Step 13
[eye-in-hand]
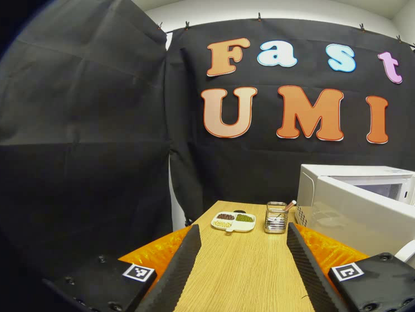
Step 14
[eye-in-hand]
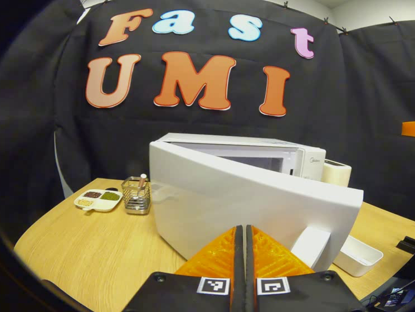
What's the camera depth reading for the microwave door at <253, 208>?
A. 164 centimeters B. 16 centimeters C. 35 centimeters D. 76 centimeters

B

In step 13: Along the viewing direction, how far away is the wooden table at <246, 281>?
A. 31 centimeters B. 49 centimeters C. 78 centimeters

A

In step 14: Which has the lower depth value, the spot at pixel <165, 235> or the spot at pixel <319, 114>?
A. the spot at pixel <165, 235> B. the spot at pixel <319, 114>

A

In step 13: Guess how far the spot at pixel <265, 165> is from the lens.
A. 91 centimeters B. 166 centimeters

A

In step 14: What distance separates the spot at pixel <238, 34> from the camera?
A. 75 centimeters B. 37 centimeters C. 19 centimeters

A

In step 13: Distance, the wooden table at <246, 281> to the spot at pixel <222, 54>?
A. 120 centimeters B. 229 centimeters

A

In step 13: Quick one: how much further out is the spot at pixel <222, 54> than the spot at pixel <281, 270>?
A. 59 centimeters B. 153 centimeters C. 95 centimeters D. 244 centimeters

A

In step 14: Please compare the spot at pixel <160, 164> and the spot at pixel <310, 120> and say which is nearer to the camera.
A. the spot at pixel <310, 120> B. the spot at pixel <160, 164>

B

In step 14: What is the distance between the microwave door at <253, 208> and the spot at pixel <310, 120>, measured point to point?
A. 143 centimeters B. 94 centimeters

B

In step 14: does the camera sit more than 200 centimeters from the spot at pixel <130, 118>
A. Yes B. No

B

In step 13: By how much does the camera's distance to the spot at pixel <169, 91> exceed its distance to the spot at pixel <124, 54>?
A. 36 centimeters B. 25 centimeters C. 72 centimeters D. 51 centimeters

A

